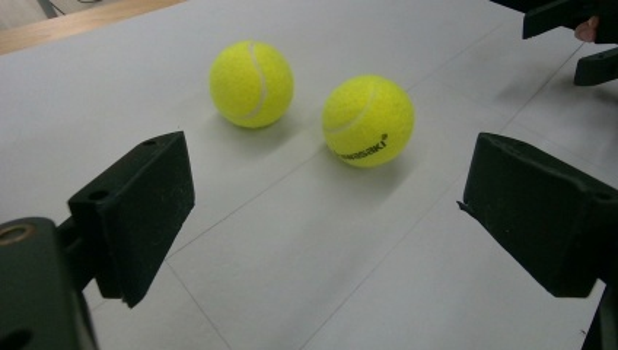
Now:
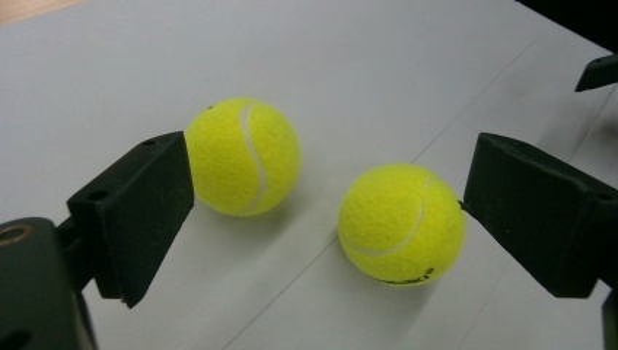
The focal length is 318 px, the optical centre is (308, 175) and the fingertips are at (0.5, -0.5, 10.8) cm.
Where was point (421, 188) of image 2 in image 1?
[375, 80]
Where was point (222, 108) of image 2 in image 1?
[235, 46]
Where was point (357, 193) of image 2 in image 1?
[332, 93]
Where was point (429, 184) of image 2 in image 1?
[381, 78]
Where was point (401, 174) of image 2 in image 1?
[361, 75]
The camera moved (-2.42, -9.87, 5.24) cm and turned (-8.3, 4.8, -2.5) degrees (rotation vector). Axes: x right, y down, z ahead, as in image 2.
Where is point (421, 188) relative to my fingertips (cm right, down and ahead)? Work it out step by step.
Match in image 1: (375, 80)
Lens distortion: small
Corrected for the turn = (375, 80) rotated by (8.3, -4.8, 2.5) degrees = (356, 32)
Shift in y = 32 - 188 = -156 px
Pixels from centre = 32 - 175 = -143 px
Depth = (focal length * move down - pixels from centre * move ahead) / shift = (318 * (-9.87) - (-143) * 5.24) / (-156) = (-3138.66 - (-749.32)) / (-156) = -2389.34 / (-156) = 15.3 cm
Right of the camera = (x - centre x) * depth / focal length = (421 - 308) * 15.3 / 318 = 5.4 cm
Down from the camera = (y - centre y) * depth / focal length = (188 - 175) * 15.3 / 318 = 0.6 cm
From the fingertips = (right, down, depth) - fingertips = (5.4, 0.6, 15.3) - (0.5, -0.5, 10.8) = (4.9, 1.1, 4.5) cm
Between the fingers? no
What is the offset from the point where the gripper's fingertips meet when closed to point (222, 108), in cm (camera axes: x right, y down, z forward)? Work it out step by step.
Match in image 1: (235, 46)
Lens distortion: small
Corrected for the turn = (235, 46) rotated by (8.3, -4.8, 2.5) degrees = (207, -19)
Shift in y = -19 - 108 = -127 px
Pixels from centre = -19 - 175 = -194 px
Depth = (focal length * move down - pixels from centre * move ahead) / shift = (318 * (-9.87) - (-194) * 5.24) / (-127) = (-3138.66 - (-1016.56)) / (-127) = -2122.1 / (-127) = 16.7 cm
Right of the camera = (x - centre x) * depth / focal length = (222 - 308) * 16.7 / 318 = -4.5 cm
Down from the camera = (y - centre y) * depth / focal length = (108 - 175) * 16.7 / 318 = -3.5 cm
From the fingertips = (right, down, depth) - fingertips = (-4.5, -3.5, 16.7) - (0.5, -0.5, 10.8) = (-5.0, -3.0, 5.9) cm
Between the fingers? no
